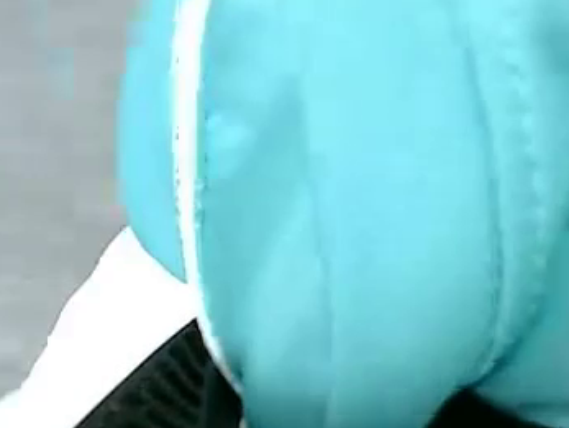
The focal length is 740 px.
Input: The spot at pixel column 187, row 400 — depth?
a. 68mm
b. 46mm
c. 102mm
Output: c
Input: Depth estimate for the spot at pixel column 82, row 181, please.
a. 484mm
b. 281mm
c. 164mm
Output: c
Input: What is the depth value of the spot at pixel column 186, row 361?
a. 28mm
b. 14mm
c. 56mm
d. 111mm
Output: d
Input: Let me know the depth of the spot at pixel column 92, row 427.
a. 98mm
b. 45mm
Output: a
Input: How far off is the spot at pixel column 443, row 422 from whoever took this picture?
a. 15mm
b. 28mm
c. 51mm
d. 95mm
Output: d
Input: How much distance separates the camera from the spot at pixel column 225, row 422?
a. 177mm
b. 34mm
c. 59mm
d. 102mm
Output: d
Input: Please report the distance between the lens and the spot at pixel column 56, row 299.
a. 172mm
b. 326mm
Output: a
